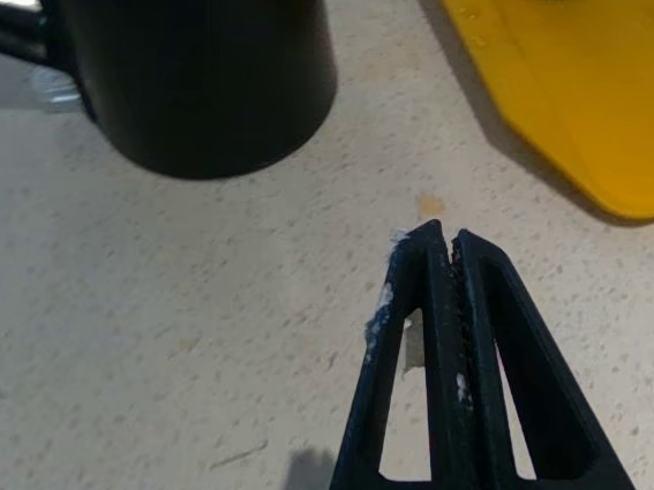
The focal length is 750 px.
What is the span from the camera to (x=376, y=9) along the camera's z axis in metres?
0.46

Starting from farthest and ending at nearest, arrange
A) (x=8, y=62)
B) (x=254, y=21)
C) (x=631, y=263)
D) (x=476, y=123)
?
(x=8, y=62)
(x=476, y=123)
(x=631, y=263)
(x=254, y=21)

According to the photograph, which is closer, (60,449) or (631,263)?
(60,449)

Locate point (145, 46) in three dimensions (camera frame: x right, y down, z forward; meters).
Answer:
(-0.075, -0.082, 0.324)

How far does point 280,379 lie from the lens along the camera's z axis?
1.090 ft

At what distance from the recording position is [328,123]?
1.347ft

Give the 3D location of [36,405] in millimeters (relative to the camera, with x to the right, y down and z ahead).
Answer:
(-126, 70, 335)

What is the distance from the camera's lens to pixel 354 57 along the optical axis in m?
0.44

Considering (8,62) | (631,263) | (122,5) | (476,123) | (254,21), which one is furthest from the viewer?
(8,62)

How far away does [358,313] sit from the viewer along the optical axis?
34.7 cm

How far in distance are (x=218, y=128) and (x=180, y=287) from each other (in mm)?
77

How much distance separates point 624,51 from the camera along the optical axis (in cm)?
42.4

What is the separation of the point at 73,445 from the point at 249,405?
0.248ft

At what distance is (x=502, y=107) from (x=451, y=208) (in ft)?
0.18

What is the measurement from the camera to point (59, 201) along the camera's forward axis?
393 millimetres

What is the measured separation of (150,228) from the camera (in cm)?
38.0

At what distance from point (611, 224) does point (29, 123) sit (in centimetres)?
31.1

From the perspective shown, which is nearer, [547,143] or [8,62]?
[547,143]

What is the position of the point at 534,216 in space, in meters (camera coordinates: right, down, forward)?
(0.103, -0.014, 0.369)

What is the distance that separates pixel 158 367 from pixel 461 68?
0.23 meters

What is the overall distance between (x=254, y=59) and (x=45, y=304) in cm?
15.0

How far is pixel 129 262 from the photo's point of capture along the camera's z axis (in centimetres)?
37.0
